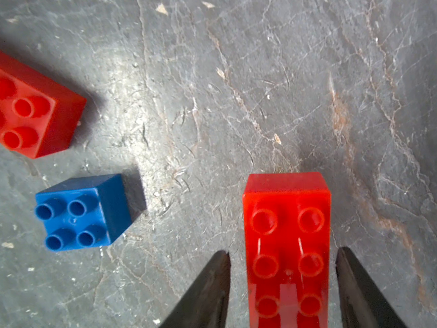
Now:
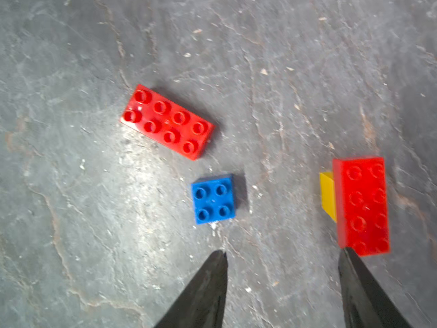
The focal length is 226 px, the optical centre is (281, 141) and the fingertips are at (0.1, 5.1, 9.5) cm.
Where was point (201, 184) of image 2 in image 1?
[50, 197]
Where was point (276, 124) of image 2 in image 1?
[187, 101]
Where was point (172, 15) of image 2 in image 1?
out of view
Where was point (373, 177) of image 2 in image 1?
[298, 229]
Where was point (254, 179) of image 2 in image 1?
[155, 182]
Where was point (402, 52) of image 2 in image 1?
out of view
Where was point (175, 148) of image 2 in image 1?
out of view
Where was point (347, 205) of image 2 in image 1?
[250, 262]
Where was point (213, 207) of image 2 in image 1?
[75, 230]
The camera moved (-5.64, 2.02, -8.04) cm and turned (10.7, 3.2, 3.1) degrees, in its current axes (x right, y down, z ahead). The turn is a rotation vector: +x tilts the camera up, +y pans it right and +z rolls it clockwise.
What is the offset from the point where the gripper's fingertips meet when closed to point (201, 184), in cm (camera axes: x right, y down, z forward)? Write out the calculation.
Same point in image 1: (50, 197)
Lens distortion: small
Corrected for the turn = (50, 197) rotated by (-10.7, -3.2, -3.1) degrees = (8, 265)
Shift in x = 8 - 201 = -193 px
Pixels from centre = 8 - 281 = -273 px
Depth = (focal length * move right - pixels from centre * move ahead) / shift = (226 * (-5.64) - (-273) * (-8.04)) / (-193) = (-1274.64 - 2194.92) / (-193) = -3469.56 / (-193) = 18.0 cm
Right of the camera ~ -6.4 cm
Down from the camera ~ 3.2 cm
From the fingertips = (right, down, depth) - fingertips = (-6.4, 3.2, 18.0) - (0.1, 5.1, 9.5) = (-6.5, -1.9, 8.5) cm
If I closed now, would that point be between the fingertips? no
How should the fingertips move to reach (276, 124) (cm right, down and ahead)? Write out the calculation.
Same point in image 1: (187, 101)
Lens distortion: small
Corrected for the turn = (187, 101) rotated by (-10.7, -3.2, -3.1) degrees = (172, 149)
Shift in x = 172 - 276 = -104 px
Pixels from centre = 172 - 281 = -109 px
Depth = (focal length * move right - pixels from centre * move ahead) / shift = (226 * (-5.64) - (-109) * (-8.04)) / (-104) = (-1274.64 - 876.36) / (-104) = -2151 / (-104) = 20.7 cm
Right of the camera = (x - centre x) * depth / focal length = (276 - 281) * 20.7 / 226 = -0.5 cm
Down from the camera = (y - centre y) * depth / focal length = (124 - 141) * 20.7 / 226 = -1.6 cm
From the fingertips = (right, down, depth) - fingertips = (-0.5, -1.6, 20.7) - (0.1, 5.1, 9.5) = (-0.6, -6.7, 11.2) cm
If I closed now, would that point be between the fingertips? no
